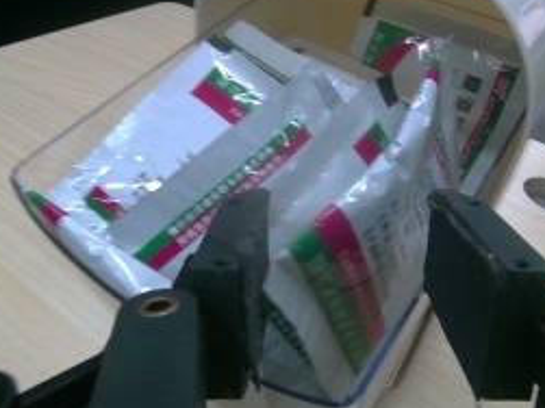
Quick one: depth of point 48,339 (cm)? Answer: 26.5cm.
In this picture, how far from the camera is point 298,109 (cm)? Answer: 13.3cm.
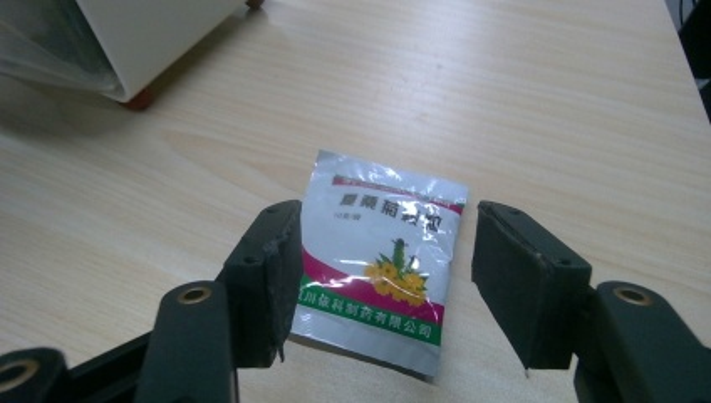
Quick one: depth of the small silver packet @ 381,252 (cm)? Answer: 13.9cm.
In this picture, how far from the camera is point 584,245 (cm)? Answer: 15.5cm.
